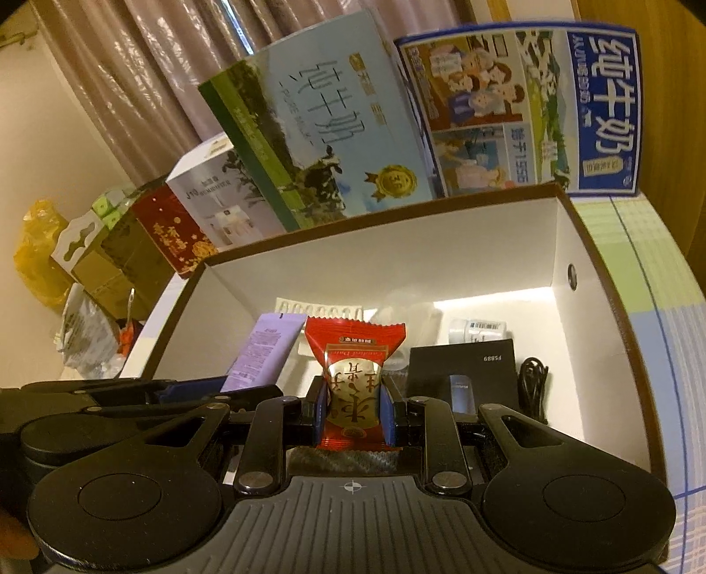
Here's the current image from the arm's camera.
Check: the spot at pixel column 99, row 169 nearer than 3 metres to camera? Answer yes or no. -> yes
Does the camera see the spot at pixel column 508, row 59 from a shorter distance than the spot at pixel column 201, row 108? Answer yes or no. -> yes
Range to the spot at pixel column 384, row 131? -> about 0.309 metres
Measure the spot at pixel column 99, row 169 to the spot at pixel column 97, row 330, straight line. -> about 1.110 metres
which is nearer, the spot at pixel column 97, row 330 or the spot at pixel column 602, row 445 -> the spot at pixel column 602, row 445
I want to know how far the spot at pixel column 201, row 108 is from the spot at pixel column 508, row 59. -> about 1.346 metres
